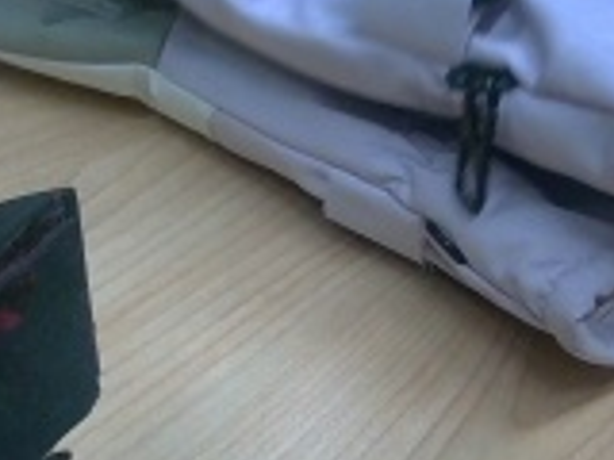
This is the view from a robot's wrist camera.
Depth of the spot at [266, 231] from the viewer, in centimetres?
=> Around 20.5cm.
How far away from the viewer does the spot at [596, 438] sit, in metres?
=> I'd say 0.154m.
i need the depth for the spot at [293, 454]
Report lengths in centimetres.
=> I'd say 15.5cm.
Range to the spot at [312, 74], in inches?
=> The camera is 7.6in from the spot at [312, 74].
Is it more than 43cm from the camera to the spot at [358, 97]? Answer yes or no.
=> No.
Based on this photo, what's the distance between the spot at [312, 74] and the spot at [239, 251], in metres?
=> It's about 0.045m.
